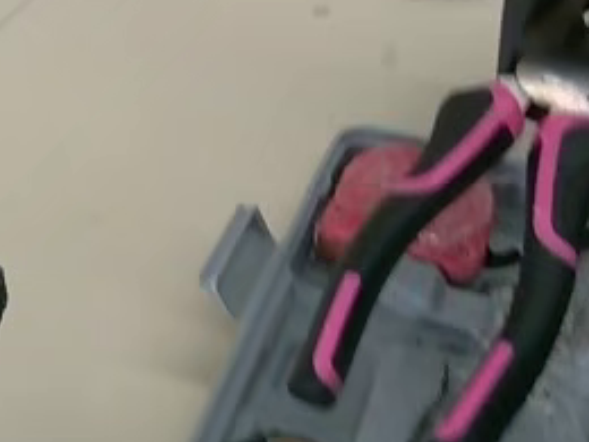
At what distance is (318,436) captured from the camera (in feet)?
0.876

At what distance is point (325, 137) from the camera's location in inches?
15.60

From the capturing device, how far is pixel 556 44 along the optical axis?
271 mm

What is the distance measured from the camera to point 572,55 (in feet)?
0.879

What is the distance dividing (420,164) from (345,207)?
0.049 metres

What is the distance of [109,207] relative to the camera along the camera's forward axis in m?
0.357

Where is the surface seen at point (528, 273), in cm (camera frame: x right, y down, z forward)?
(6.4, 1.5, 25.4)

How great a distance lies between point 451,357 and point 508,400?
46mm

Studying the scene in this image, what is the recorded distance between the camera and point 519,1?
27.5 centimetres

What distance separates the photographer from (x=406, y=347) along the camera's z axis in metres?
0.293

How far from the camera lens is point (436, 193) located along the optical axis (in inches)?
10.79

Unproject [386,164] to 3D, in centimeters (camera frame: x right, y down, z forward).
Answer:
(3.3, -2.1, 33.8)

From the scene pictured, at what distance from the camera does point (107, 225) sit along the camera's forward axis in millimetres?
348

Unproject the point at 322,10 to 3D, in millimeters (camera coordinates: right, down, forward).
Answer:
(13, -113, 486)
